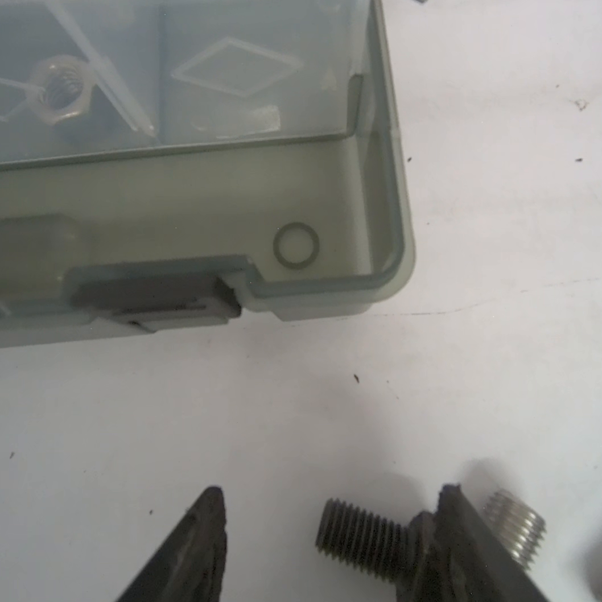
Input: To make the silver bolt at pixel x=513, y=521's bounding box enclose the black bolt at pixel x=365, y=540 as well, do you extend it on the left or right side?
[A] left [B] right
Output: [A]
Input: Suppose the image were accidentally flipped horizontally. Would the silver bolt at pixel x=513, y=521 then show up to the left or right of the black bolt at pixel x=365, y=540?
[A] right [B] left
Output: [B]
